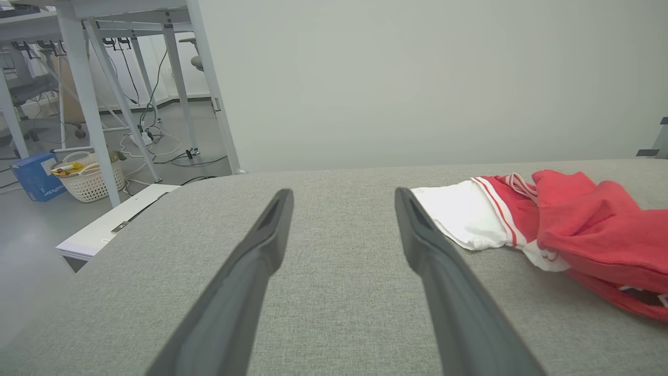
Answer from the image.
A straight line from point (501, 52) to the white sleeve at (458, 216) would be 469 millimetres long.
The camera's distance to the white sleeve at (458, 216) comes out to 308 millimetres.
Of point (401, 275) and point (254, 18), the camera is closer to point (401, 275).
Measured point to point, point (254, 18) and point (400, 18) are 319 millimetres apart.
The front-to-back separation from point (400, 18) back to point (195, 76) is 2041 millimetres.
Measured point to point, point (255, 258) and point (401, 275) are 211 millimetres apart.
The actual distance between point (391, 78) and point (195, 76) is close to 2645 millimetres.
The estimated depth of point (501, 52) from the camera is 554 millimetres.
